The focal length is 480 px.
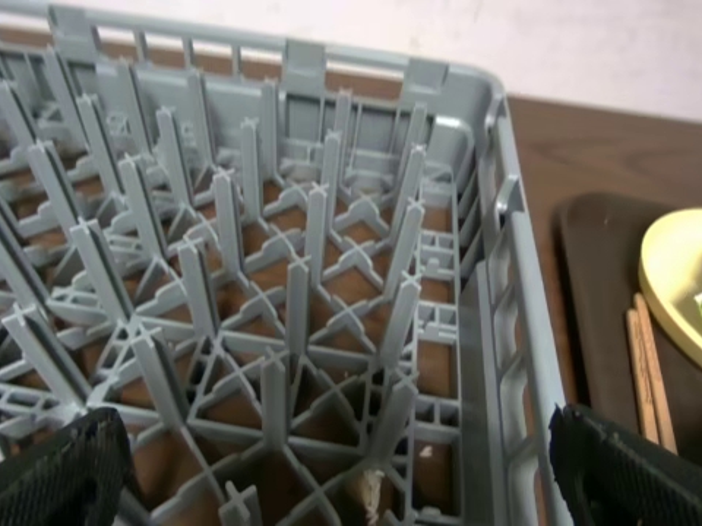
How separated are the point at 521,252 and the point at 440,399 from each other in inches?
3.78

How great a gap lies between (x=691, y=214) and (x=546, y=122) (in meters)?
0.183

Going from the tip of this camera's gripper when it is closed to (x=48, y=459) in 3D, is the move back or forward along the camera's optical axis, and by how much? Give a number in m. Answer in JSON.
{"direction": "back", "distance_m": 0.026}

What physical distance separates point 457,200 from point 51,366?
30.2 cm

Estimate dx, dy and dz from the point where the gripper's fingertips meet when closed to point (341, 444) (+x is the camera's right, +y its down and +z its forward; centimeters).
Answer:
(-0.1, 6.4, 16.0)

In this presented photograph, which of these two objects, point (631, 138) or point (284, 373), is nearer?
point (284, 373)

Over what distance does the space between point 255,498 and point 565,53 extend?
0.545 m

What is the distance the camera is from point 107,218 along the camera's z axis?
35.0cm

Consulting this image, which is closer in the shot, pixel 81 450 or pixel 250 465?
pixel 81 450

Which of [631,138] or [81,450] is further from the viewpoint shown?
[631,138]

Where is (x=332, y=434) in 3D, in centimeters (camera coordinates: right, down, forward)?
(-1.0, 9.4, 25.8)

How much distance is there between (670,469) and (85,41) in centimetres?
46.4

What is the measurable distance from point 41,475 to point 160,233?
0.260m

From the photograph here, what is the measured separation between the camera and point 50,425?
0.246 meters

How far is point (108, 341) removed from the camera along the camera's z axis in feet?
0.933

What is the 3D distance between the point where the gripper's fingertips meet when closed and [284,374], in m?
0.100

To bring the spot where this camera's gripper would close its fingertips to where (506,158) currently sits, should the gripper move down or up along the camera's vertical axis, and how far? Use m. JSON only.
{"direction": "up", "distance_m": 0.097}

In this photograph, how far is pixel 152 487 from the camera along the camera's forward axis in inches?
9.25

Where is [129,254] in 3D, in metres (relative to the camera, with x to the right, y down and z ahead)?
(-0.152, -0.005, 0.320)

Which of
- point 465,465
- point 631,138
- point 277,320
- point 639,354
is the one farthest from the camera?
point 631,138

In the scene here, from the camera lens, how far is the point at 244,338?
0.284 meters

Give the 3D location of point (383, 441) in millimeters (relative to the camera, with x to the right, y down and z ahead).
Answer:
(15, 85, 225)

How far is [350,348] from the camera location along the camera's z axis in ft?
0.970

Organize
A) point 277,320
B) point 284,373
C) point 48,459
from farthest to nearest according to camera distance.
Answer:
point 277,320 > point 284,373 > point 48,459

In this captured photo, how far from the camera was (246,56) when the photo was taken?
0.553 m

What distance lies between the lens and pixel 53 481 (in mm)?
70

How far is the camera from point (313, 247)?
28.5 cm
